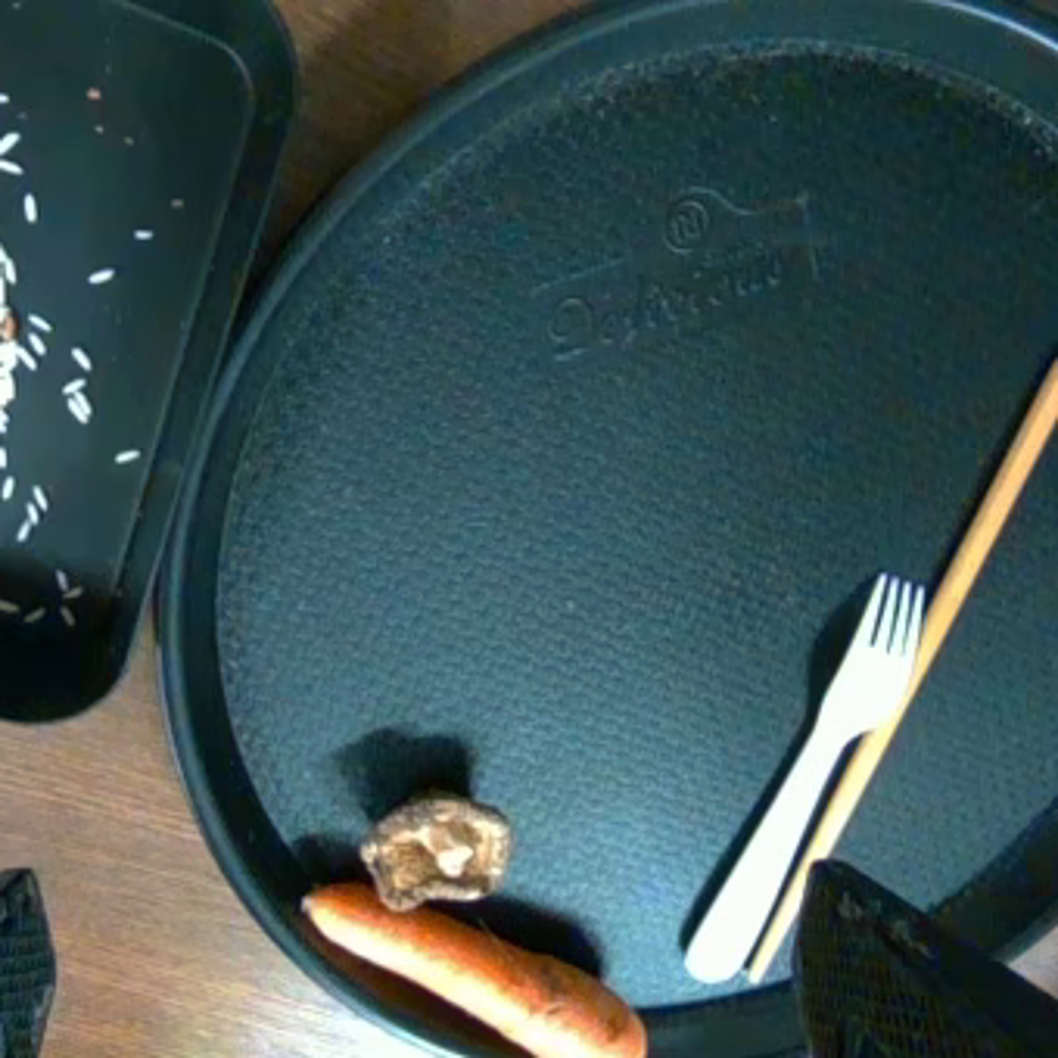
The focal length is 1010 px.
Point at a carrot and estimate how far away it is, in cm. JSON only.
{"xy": [524, 991], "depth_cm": 33.3}
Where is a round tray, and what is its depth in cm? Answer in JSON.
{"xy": [667, 312], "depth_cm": 29.2}
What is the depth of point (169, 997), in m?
0.34
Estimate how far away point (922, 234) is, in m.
0.30
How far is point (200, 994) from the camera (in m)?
0.34
